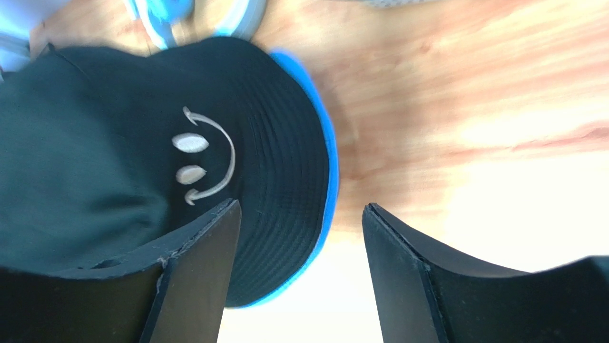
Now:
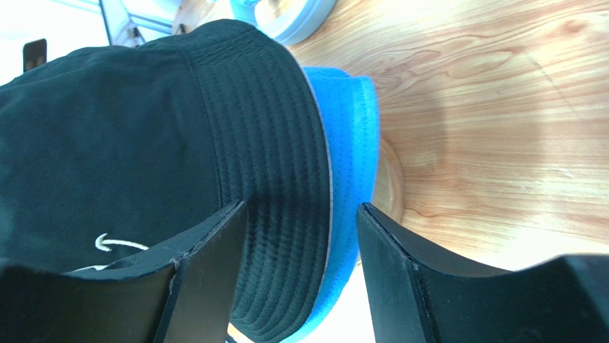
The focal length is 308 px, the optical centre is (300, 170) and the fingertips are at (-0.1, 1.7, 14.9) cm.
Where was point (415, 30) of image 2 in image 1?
[329, 51]
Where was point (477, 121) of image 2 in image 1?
[382, 107]
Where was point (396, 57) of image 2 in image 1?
[318, 69]
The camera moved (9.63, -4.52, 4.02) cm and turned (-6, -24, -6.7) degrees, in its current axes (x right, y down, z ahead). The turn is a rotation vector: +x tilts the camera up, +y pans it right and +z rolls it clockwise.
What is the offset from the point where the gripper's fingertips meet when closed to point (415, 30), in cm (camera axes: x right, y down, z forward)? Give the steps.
Match in image 1: (329, 51)
Lens distortion: small
Corrected for the turn = (329, 51) rotated by (6, 24, 6.7) degrees = (499, 3)
Disparity in x = 499 - 415 = 84 px
Pixels from centre = 499 - 300 = 199 px
Depth = (focal length * move right - pixels from centre * move ahead) / disparity = (308 * 9.63 - 199 * 4.02) / 84 = (2966.04 - 799.98) / 84 = 2166.06 / 84 = 25.8 cm
Right of the camera = (x - centre x) * depth / focal length = (415 - 300) * 25.8 / 308 = 9.6 cm
Down from the camera = (y - centre y) * depth / focal length = (30 - 170) * 25.8 / 308 = -11.7 cm
From the fingertips = (right, down, depth) - fingertips = (9.6, -11.7, 25.8) - (-0.1, 1.7, 14.9) = (9.7, -13.4, 10.9) cm
Would closing now pinch that exact spot? no
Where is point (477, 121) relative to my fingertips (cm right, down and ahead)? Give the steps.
Match in image 1: (382, 107)
Lens distortion: small
Corrected for the turn = (382, 107) rotated by (6, 24, 6.7) degrees = (566, 73)
Disparity in x = 566 - 477 = 89 px
Pixels from centre = 566 - 300 = 266 px
Depth = (focal length * move right - pixels from centre * move ahead) / disparity = (308 * 9.63 - 266 * 4.02) / 89 = (2966.04 - 1069.32) / 89 = 1896.72 / 89 = 21.3 cm
Right of the camera ~ 12.4 cm
Down from the camera ~ -3.4 cm
From the fingertips = (right, down, depth) - fingertips = (12.4, -3.4, 21.3) - (-0.1, 1.7, 14.9) = (12.5, -5.1, 6.4) cm
Would closing now pinch that exact spot? no
